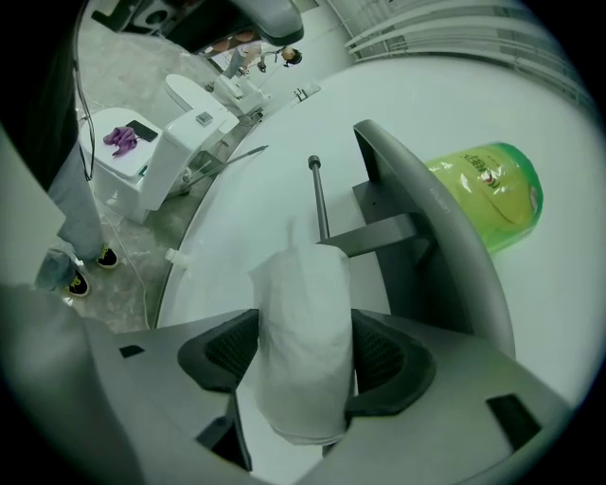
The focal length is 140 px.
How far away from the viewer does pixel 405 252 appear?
135mm

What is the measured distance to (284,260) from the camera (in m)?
0.08

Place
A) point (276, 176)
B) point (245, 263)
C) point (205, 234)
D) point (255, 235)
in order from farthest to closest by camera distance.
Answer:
1. point (205, 234)
2. point (276, 176)
3. point (255, 235)
4. point (245, 263)

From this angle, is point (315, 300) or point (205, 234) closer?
point (315, 300)

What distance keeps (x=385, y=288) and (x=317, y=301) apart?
10.6 centimetres

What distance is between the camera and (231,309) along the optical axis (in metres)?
0.24

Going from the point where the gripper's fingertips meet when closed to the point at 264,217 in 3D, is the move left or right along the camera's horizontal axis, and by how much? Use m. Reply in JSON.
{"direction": "left", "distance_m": 0.080}

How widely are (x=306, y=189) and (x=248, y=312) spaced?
263mm

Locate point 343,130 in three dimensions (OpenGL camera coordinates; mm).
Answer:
(120, 316, -340)

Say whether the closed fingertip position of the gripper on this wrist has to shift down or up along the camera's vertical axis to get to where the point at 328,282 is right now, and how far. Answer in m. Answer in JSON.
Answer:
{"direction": "up", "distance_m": 0.031}

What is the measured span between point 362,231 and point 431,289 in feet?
0.33

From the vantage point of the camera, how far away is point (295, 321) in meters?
0.06

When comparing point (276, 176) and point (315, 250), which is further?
point (276, 176)

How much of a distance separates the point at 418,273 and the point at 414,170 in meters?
0.10

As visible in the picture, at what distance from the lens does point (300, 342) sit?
6.0 cm

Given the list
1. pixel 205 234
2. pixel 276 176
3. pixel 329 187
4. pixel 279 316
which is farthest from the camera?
pixel 205 234

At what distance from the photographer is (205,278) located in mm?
356

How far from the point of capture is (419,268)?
116 mm

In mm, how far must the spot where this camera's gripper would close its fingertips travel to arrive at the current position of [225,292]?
241

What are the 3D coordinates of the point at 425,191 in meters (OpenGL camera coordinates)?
(0.070, 0.027, -0.063)

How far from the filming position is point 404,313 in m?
0.11

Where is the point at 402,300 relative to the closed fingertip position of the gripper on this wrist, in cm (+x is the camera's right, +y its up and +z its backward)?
(10.8, -0.7, -1.1)

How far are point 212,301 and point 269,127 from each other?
1.40 metres

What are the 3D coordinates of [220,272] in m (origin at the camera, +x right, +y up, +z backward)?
(-0.206, -0.081, -0.329)

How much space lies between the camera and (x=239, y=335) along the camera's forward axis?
2.47 inches

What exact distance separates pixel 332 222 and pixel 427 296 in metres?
0.15

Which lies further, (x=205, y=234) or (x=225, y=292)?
(x=205, y=234)
